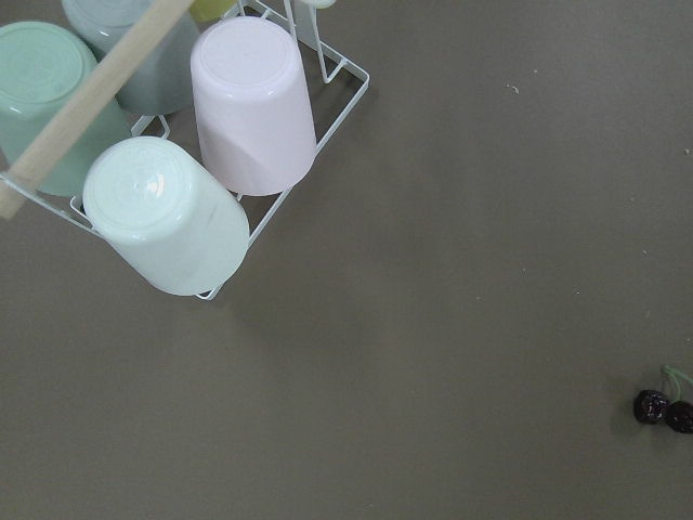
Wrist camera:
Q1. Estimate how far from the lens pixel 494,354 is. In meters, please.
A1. 0.399m.

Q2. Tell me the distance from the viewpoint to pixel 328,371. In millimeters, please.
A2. 389mm.

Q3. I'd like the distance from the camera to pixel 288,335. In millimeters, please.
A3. 391mm.

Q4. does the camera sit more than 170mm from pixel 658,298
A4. Yep.

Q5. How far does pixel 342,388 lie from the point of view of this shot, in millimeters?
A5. 387mm.

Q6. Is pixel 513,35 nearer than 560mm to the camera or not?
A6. Yep.

